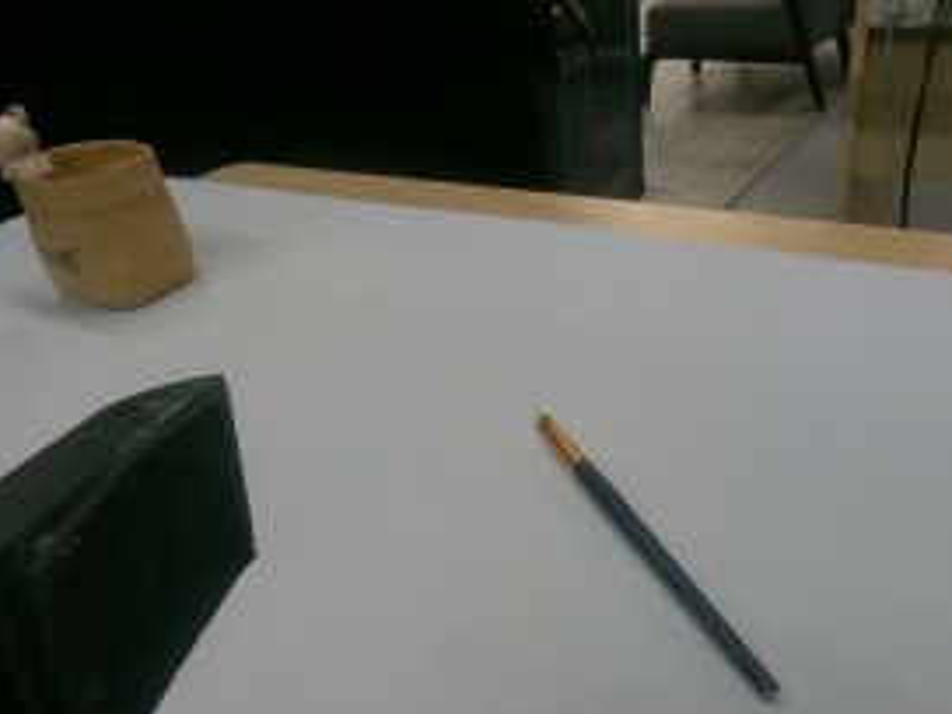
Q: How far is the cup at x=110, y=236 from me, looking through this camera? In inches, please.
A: 16.2 in
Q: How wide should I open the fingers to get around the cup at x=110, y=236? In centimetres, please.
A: 7.8 cm
